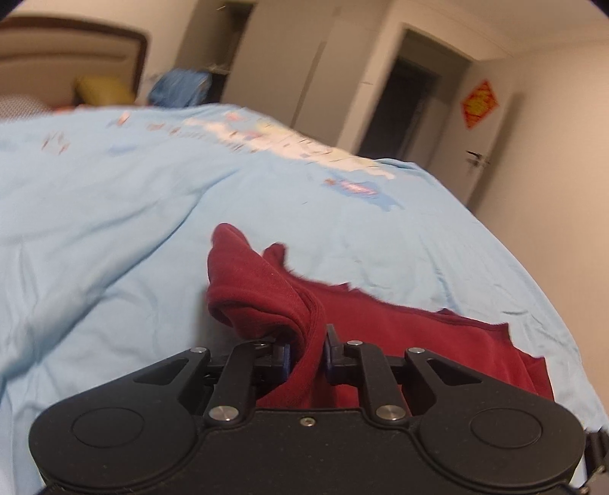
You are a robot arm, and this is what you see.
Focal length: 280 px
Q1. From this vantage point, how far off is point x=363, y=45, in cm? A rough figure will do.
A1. Around 223 cm

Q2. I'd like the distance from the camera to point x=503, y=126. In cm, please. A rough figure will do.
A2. Around 210 cm

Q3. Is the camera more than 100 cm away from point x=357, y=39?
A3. Yes

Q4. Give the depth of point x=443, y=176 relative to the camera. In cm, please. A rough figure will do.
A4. Around 247 cm

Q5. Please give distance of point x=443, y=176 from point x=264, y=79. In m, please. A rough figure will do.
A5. Around 2.05 m

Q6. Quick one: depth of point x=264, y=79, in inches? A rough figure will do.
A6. Around 97 in

